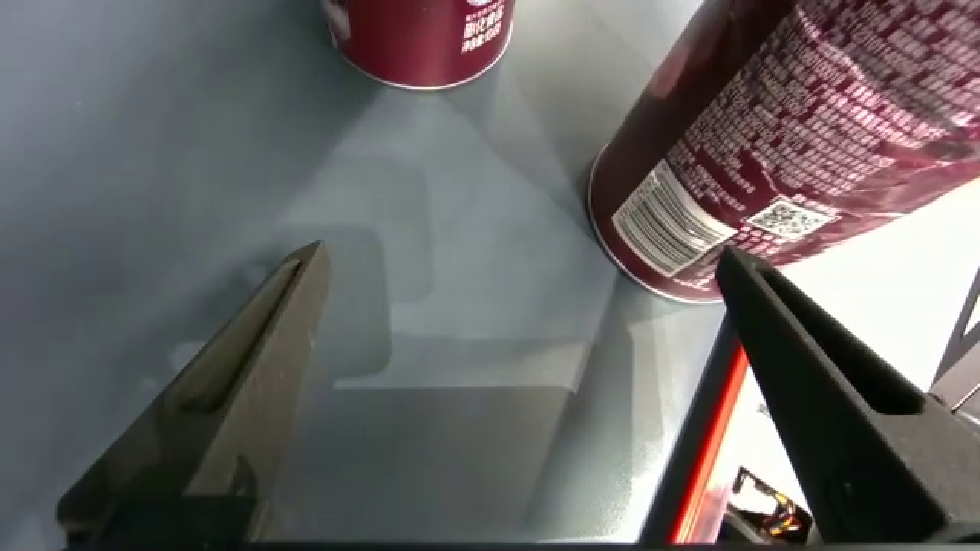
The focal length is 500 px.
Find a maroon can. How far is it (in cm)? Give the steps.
Pixel: (423, 45)
Edge pixels: (337, 45), (507, 45)
Apparent size = 507 - 337 = 170 px
Actual size ~ 5.8 cm
Distance = focal length * actual size / apparent size = 500 * 5.8 / 170 = 17.1 cm
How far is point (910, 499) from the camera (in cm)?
6.9
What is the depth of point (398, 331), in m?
0.147
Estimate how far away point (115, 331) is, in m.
0.139
